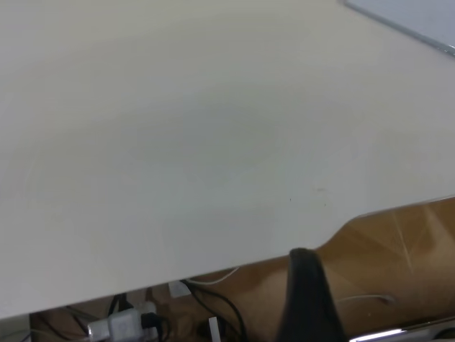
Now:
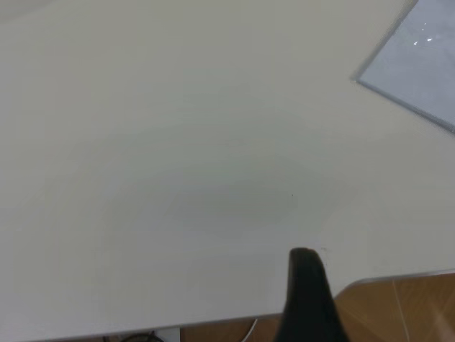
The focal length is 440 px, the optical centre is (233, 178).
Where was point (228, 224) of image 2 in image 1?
[222, 176]
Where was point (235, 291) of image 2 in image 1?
[237, 242]
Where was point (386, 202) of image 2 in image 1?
[379, 135]
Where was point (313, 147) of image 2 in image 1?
[301, 84]
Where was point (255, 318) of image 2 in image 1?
[259, 264]
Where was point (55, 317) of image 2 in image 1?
[66, 286]
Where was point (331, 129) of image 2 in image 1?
[318, 62]
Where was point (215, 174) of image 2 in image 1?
[203, 125]
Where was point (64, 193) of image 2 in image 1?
[50, 161]
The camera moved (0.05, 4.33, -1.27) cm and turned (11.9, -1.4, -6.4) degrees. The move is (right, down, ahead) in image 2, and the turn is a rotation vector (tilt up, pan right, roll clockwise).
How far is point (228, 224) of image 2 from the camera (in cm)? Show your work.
Same point in image 1: (222, 176)
Lens distortion: small
With the camera's turn undone = (222, 176) rotated by (-11.9, 1.4, 6.4) degrees = (228, 268)
Disparity in y = 268 - 224 = 44 px
Pixels from centre = 268 - 178 = 90 px
Depth = (focal length · move down - pixels from centre · move ahead) / disparity = (440 · 4.33 - 90 · (-1.27)) / 44 = (1905.2 - (-114.3)) / 44 = 2019.5 / 44 = 45.9 cm
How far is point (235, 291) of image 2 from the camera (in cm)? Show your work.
Same point in image 1: (237, 242)
Lens distortion: small
With the camera's turn undone = (237, 242) rotated by (-11.9, 1.4, 6.4) degrees = (235, 340)
Disparity in y = 340 - 291 = 49 px
Pixels from centre = 340 - 178 = 162 px
Depth = (focal length · move down - pixels from centre · move ahead) / disparity = (440 · 4.33 - 162 · (-1.27)) / 49 = (1905.2 - (-205.74)) / 49 = 2110.94 / 49 = 43.1 cm
